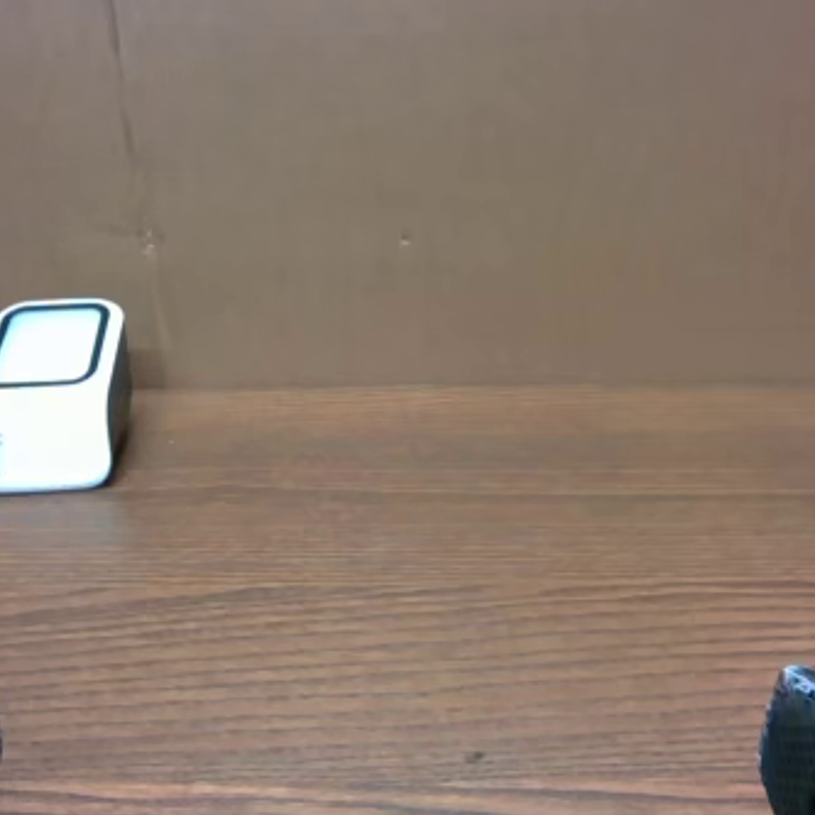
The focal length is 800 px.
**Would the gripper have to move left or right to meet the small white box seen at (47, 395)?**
Left

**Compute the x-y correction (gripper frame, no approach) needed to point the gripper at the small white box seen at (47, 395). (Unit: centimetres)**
Left: 20.3 cm; down: 11.7 cm

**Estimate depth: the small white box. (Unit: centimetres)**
Approx. 48.4 cm

